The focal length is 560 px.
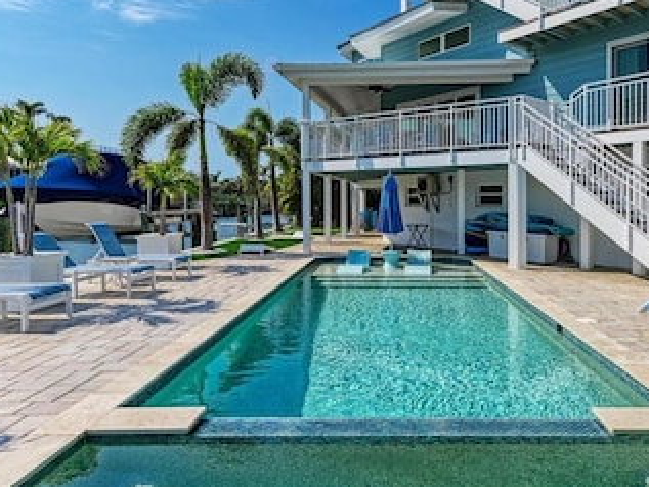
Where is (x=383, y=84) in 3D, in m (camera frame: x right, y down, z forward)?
(1.95, -5.06, 17.22)

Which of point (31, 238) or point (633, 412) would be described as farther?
point (31, 238)

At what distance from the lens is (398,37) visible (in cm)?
2096

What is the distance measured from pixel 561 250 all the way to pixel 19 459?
1324 centimetres

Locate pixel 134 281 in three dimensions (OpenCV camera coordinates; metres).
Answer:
(-3.82, 0.72, 12.31)

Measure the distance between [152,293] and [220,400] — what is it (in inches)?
215

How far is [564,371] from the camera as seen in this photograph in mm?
6103

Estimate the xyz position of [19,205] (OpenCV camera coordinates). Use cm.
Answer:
(-574, -79, 1162)

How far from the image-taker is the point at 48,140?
36.2ft

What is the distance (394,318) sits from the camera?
9.36 m

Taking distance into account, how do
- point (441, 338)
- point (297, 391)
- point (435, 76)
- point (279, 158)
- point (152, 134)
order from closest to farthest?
point (297, 391) < point (441, 338) < point (435, 76) < point (152, 134) < point (279, 158)

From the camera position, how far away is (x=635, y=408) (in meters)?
4.41

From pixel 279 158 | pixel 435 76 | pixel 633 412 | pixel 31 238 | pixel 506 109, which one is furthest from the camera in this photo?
pixel 279 158

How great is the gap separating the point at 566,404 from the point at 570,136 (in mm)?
7641

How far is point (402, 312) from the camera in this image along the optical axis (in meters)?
9.81

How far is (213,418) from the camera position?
15.9 feet

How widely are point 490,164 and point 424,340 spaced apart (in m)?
7.08

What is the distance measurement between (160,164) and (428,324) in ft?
66.1

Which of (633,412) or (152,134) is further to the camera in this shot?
(152,134)

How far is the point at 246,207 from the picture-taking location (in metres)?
36.0

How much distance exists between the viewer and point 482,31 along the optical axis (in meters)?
17.3

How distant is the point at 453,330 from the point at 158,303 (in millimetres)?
4874
